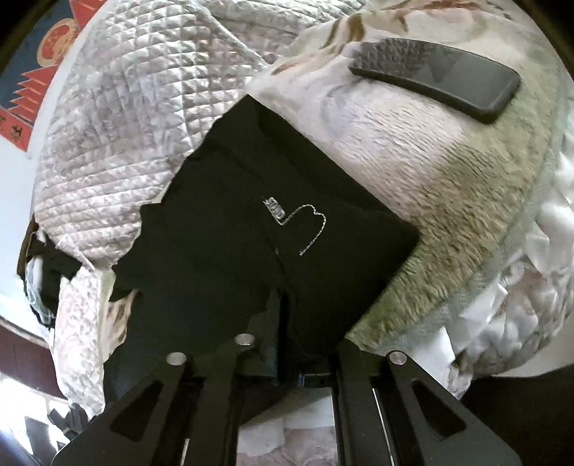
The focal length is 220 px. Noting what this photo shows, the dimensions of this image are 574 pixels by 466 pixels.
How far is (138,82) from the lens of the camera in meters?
0.295

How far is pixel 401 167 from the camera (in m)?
0.108

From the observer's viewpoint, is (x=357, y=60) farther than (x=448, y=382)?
Yes

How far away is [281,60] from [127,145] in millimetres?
404

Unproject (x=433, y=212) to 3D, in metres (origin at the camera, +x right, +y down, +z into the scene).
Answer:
(0.074, -0.014, 0.093)

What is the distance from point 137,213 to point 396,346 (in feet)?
2.060

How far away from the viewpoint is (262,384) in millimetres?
64

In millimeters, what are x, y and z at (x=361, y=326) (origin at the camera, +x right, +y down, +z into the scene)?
(39, 43, 101)

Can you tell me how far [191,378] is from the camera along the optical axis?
0.059m

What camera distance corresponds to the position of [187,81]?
13.58 inches

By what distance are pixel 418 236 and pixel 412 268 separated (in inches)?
0.63

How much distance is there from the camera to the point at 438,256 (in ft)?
0.285

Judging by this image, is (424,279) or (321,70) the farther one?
(321,70)

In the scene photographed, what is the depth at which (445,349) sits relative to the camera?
77 mm

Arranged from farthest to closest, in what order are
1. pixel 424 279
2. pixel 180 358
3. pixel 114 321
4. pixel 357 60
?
pixel 114 321 → pixel 357 60 → pixel 424 279 → pixel 180 358

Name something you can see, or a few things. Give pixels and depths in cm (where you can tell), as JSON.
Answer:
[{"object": "pants", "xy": [252, 221]}, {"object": "dark phone", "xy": [438, 82], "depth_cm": 9.5}, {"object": "small silver logo", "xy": [301, 221]}]

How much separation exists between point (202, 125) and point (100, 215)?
0.397 meters

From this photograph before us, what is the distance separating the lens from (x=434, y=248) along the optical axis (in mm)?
89
